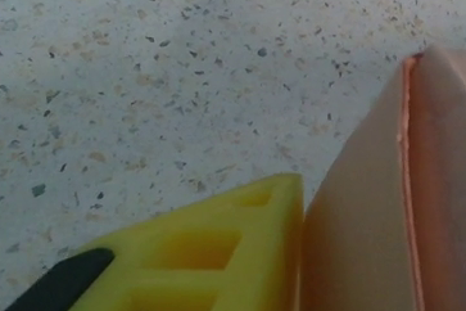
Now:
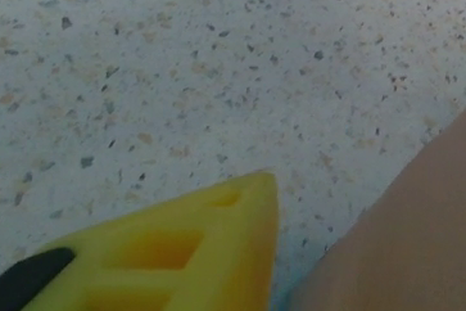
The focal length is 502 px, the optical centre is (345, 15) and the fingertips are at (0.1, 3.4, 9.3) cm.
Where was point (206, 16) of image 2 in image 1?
[143, 28]
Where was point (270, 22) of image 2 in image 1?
[209, 26]
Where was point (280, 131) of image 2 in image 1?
[235, 130]
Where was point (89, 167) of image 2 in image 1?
[41, 195]
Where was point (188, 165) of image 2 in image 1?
[146, 176]
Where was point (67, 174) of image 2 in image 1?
[18, 205]
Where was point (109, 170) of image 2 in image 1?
[64, 194]
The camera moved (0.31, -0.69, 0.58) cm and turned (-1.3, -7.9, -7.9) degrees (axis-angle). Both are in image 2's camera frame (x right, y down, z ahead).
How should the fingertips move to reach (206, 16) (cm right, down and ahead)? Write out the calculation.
In image 1: (143, 28)
Lens distortion: small
Corrected for the turn = (143, 28) rotated by (1.3, 7.9, 7.9) degrees = (220, -6)
Disparity in y = -6 - 16 = -22 px
Pixels from centre = -6 - 15 = -21 px
Depth = (focal length × move down - pixels from centre × move ahead) / disparity = (502 × (-0.69) - (-21) × 0.58) / (-22) = (-346.38 - (-12.18)) / (-22) = -334.2 / (-22) = 15.2 cm
Right of the camera = (x - centre x) × depth / focal length = (206 - 345) × 15.2 / 502 = -4.2 cm
Down from the camera = (y - centre y) × depth / focal length = (16 - 15) × 15.2 / 502 = 0.0 cm
From the fingertips = (right, down, depth) - fingertips = (-4.2, 0.0, 15.2) - (0.1, 3.4, 9.3) = (-4.3, -3.4, 5.9) cm
Would closing now pinch that exact spot? no
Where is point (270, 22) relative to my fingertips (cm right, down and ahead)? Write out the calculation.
In image 1: (209, 26)
Lens distortion: small
Corrected for the turn = (209, 26) rotated by (1.3, 7.9, 7.9) degrees = (281, 1)
Disparity in y = 1 - 22 = -21 px
Pixels from centre = 1 - 15 = -14 px
Depth = (focal length × move down - pixels from centre × move ahead) / disparity = (502 × (-0.69) - (-14) × 0.58) / (-21) = (-346.38 - (-8.12)) / (-21) = -338.26 / (-21) = 16.1 cm
Right of the camera = (x - centre x) × depth / focal length = (270 - 345) × 16.1 / 502 = -2.4 cm
Down from the camera = (y - centre y) × depth / focal length = (22 - 15) × 16.1 / 502 = 0.2 cm
From the fingertips = (right, down, depth) - fingertips = (-2.4, 0.2, 16.1) - (0.1, 3.4, 9.3) = (-2.5, -3.2, 6.8) cm
Would closing now pinch that exact spot? no
